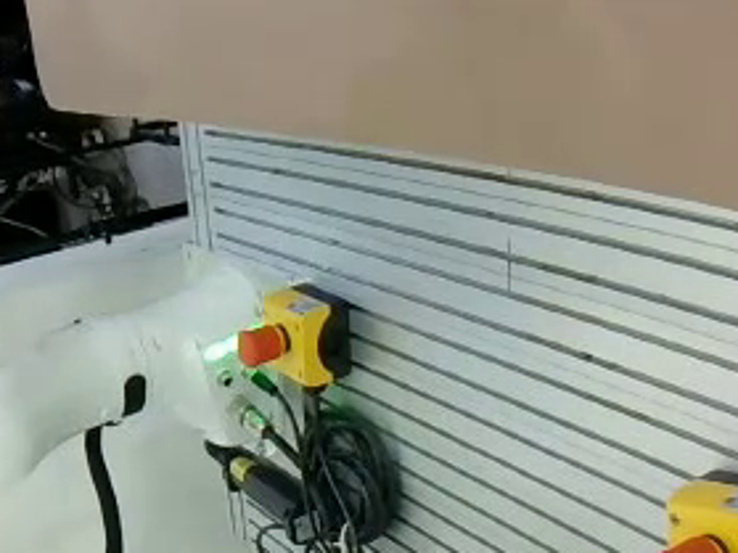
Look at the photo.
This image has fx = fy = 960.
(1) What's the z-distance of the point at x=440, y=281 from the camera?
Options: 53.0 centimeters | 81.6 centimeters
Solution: 81.6 centimeters
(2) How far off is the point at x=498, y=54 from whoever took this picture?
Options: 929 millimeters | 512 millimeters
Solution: 512 millimeters
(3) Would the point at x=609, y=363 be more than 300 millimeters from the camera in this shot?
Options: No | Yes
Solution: Yes
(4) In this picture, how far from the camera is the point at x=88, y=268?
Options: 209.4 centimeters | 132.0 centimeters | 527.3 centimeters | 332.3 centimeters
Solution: 132.0 centimeters
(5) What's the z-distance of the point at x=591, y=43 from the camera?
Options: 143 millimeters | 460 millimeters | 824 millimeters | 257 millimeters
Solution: 460 millimeters
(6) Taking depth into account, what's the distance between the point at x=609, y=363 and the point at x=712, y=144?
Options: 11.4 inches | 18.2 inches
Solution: 11.4 inches
